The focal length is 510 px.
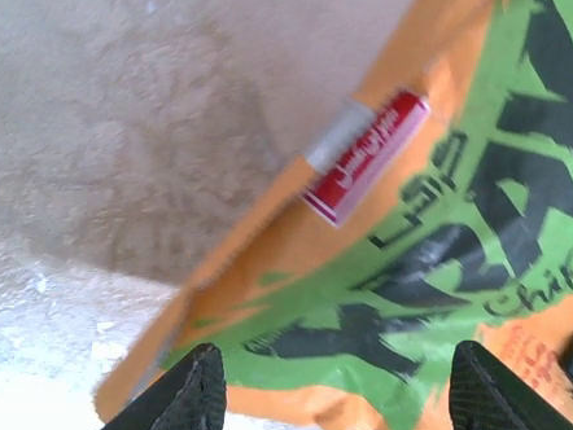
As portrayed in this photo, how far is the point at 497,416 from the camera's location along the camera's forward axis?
0.071 metres

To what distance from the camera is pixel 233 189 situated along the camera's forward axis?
0.168m

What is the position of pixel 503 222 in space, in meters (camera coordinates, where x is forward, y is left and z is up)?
(0.109, -0.048, -0.002)

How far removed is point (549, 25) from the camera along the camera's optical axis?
96 millimetres

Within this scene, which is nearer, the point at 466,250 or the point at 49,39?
the point at 466,250

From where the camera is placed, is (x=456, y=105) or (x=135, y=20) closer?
(x=456, y=105)

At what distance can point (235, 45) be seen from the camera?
0.159 m

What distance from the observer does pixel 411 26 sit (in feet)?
0.330

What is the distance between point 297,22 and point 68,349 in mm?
124

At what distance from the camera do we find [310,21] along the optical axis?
17.1cm

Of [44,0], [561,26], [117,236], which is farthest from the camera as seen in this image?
[117,236]

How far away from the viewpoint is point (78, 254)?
14.7cm

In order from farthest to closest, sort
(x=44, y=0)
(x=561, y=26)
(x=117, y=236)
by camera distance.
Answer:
(x=117, y=236) → (x=44, y=0) → (x=561, y=26)

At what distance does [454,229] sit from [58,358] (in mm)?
115

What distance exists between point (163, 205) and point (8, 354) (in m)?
0.057

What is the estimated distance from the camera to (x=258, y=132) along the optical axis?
169 mm

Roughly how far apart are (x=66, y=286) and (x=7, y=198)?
1.14 inches

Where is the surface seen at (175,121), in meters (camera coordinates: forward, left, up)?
(0.154, 0.033, 0.028)

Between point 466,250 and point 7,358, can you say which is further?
point 7,358

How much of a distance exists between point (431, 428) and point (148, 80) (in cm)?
12.9

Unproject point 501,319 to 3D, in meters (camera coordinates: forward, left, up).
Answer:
(0.128, -0.056, -0.027)

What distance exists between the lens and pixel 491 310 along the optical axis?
0.406 ft
